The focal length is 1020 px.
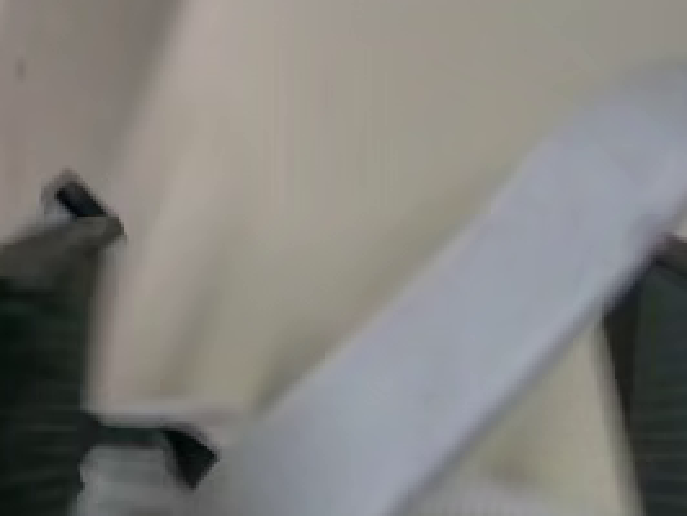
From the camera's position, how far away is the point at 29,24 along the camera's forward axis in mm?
230

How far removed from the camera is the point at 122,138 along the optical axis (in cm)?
20.7

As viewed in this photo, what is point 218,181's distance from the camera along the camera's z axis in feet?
0.620

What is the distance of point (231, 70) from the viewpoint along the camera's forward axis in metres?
0.193

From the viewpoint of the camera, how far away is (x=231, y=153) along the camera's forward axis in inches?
7.43

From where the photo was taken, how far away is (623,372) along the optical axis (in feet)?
0.308

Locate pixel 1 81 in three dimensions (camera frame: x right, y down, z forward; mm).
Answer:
(-81, -42, 232)

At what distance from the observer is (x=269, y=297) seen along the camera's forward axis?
0.563 feet

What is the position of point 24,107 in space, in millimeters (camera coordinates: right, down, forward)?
(-73, -35, 226)

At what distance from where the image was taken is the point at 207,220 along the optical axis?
189mm

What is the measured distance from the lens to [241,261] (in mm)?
180
